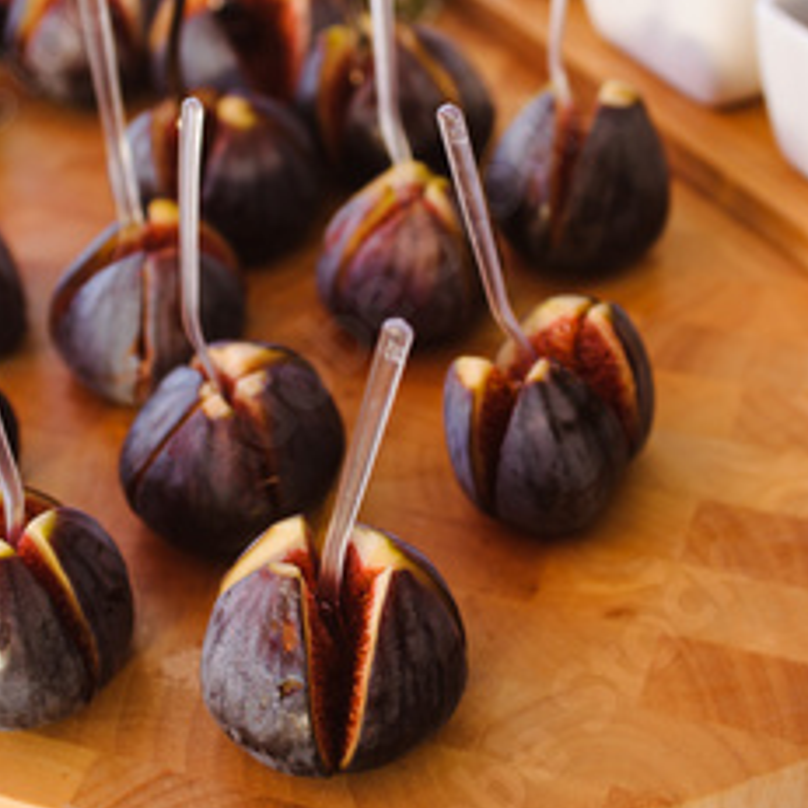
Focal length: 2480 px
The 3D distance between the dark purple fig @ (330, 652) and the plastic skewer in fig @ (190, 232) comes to 8.5 centimetres.
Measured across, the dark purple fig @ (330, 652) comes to 4.6 centimetres.
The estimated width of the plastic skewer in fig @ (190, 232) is 0.3 centimetres.
